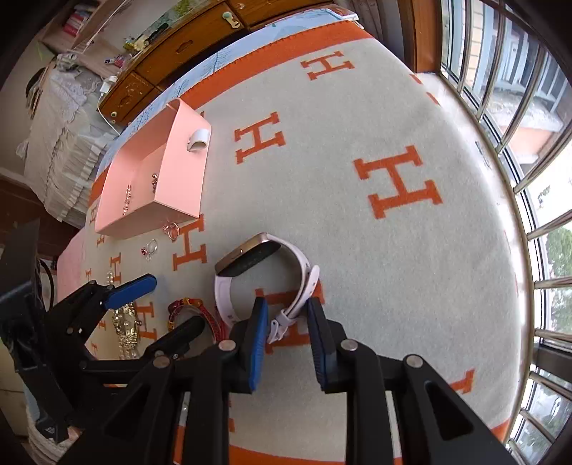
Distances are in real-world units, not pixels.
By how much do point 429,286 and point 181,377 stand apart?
0.13m

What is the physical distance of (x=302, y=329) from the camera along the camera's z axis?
12.8 centimetres

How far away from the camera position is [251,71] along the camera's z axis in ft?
0.67

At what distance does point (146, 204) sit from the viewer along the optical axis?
14.2cm

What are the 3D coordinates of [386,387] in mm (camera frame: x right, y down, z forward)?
(37, 52, 63)

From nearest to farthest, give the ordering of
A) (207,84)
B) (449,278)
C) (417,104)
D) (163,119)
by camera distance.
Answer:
(449,278)
(417,104)
(163,119)
(207,84)

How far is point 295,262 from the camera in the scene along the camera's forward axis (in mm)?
138

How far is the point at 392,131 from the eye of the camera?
0.413 ft

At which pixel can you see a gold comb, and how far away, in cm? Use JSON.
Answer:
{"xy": [124, 321], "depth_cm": 21.2}

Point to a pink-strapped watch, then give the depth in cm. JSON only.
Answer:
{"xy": [247, 256], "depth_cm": 13.4}

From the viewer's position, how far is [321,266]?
13.1 centimetres

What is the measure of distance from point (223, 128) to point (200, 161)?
0.05 m

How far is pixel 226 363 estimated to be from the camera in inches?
2.77

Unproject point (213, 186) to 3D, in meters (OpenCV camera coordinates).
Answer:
(-0.065, -0.054, 0.181)

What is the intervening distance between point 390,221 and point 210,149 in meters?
0.18

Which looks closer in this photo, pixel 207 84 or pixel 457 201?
pixel 457 201

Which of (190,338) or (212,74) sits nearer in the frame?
(190,338)

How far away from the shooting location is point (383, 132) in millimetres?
129

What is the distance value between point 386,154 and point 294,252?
9.0cm
